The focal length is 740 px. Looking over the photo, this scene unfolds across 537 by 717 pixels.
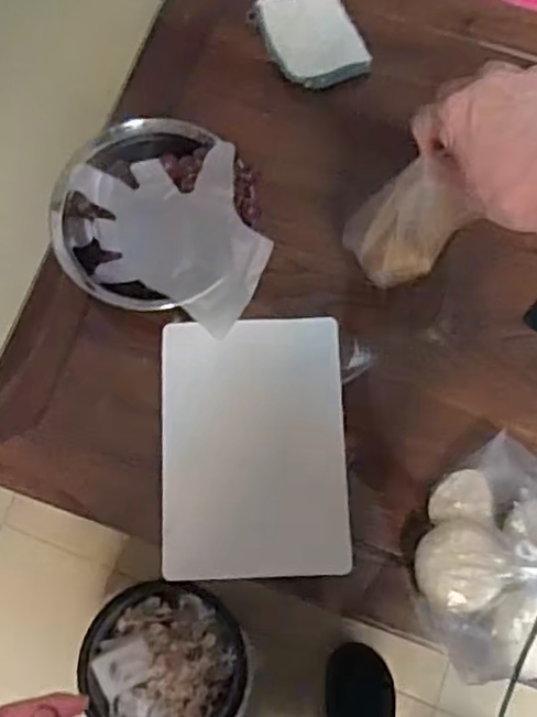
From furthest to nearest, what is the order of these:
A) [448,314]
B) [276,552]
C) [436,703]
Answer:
[436,703] → [448,314] → [276,552]

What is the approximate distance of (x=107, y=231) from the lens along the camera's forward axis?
834 millimetres

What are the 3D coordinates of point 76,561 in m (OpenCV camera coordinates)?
(-0.336, 0.354, 1.306)

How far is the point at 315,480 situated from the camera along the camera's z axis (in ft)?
2.707

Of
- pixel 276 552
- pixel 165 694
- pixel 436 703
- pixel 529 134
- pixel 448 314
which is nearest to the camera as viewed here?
pixel 529 134

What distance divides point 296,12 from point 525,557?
27.92 inches

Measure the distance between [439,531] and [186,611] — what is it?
495 millimetres

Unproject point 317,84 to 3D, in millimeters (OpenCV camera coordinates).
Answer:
(63, -352, 947)

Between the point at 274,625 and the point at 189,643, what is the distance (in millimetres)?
342

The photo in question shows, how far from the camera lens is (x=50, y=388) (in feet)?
2.860

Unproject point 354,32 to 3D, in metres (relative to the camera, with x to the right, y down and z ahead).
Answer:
(0.109, -0.413, 0.933)

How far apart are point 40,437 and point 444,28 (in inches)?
28.61

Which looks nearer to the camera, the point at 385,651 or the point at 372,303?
the point at 372,303

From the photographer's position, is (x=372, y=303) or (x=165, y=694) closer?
(x=372, y=303)

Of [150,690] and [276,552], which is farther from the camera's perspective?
[150,690]

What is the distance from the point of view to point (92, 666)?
1068 millimetres

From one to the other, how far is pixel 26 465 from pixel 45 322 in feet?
0.549

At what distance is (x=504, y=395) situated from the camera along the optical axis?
870 millimetres

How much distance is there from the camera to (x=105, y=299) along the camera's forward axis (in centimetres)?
84.0

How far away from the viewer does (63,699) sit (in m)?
0.439

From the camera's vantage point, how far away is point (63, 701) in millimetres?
438

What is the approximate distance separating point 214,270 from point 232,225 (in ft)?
0.172

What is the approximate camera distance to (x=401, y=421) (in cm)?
97.8
